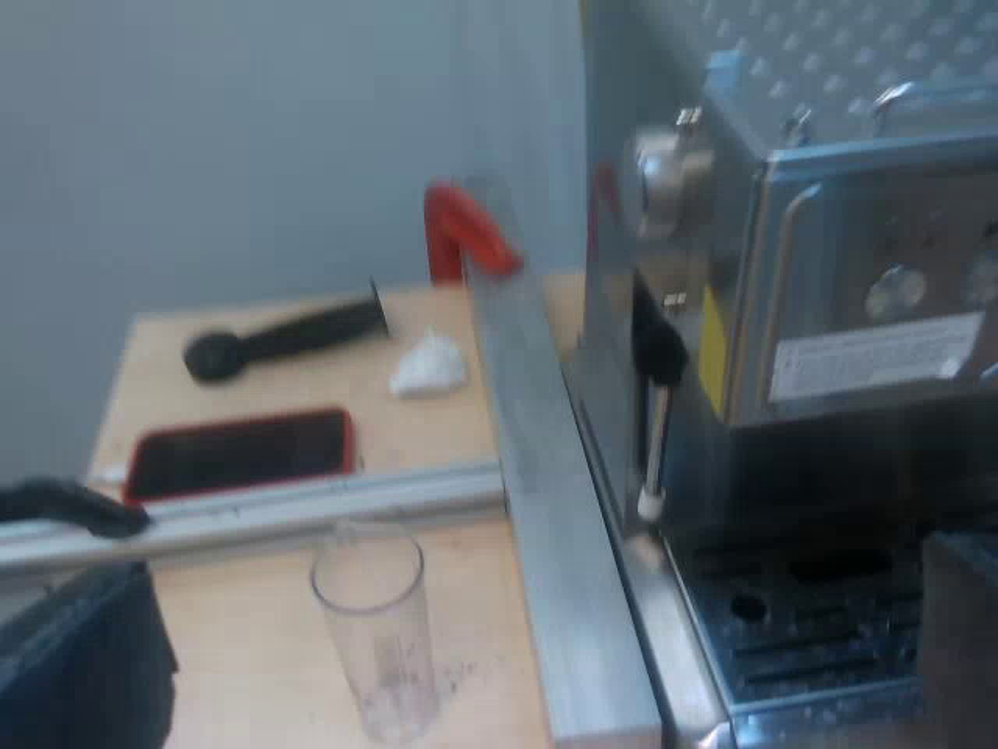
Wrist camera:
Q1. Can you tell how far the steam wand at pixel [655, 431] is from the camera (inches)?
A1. 18.2in

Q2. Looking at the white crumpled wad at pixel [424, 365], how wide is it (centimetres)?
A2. 5.2cm

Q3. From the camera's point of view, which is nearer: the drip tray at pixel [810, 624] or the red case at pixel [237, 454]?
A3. the drip tray

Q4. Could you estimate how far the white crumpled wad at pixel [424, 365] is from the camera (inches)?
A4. 27.1in

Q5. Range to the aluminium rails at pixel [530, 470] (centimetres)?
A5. 56.2cm

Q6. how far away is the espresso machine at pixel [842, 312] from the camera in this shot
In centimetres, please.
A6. 29.6cm

